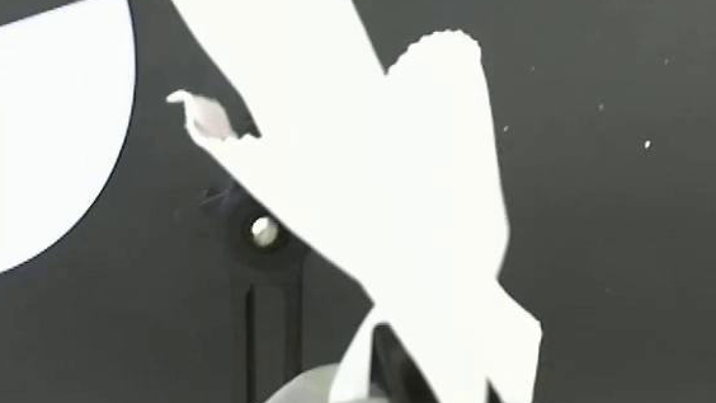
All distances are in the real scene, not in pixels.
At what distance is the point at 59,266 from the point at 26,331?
0.151 feet

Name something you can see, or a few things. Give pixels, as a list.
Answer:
- white cloth (377,164)

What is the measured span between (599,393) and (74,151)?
0.315 m

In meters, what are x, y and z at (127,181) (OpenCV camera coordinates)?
(-0.121, -0.011, 0.479)

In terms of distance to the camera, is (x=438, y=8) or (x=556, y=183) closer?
(x=438, y=8)

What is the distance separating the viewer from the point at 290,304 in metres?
0.499

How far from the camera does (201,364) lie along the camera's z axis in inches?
20.22

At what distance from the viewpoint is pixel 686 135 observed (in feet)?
1.582

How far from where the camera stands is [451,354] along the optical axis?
153mm

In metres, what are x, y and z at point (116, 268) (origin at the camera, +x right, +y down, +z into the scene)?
(-0.131, 0.036, 0.494)

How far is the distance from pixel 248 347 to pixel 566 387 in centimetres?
17.8

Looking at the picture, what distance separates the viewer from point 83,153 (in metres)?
0.473

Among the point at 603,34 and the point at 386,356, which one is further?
the point at 603,34

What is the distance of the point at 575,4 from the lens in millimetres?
460

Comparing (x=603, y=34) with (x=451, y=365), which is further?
(x=603, y=34)

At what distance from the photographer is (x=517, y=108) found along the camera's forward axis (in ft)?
1.558

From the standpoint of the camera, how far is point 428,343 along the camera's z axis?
0.155 metres
